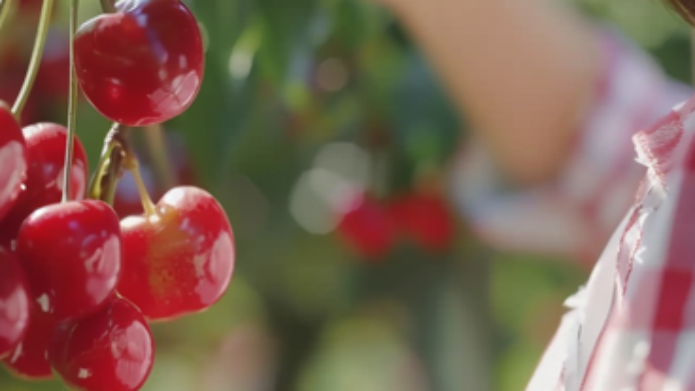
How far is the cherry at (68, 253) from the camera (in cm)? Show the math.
Opposite edges: (68, 200), (68, 319)
Physical span ≈ 2.1 cm
Span in the image = 319 - 200 = 119 px
Focal length ≈ 2910 px
Distance = focal length * physical span / span in the image = 2910 * 2.1 / 119 = 51.4 cm
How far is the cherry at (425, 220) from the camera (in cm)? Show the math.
Opposite edges: (393, 221), (454, 221)
Physical span ≈ 3.3 cm
Span in the image = 454 - 393 = 61 px
Distance = focal length * physical span / span in the image = 2910 * 3.3 / 61 = 157.4 cm
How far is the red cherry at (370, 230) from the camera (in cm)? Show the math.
Opposite edges: (348, 210), (388, 250)
Physical span ≈ 3.0 cm
Span in the image = sqrt((388 - 348)^2 + (250 - 210)^2) = 57 px
Distance = focal length * physical span / span in the image = 2910 * 3.0 / 57 = 153.2 cm
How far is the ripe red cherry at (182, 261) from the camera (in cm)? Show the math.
Opposite edges: (176, 186), (176, 317)
Physical span ≈ 2.4 cm
Span in the image = 317 - 186 = 131 px
Distance = focal length * physical span / span in the image = 2910 * 2.4 / 131 = 53.3 cm
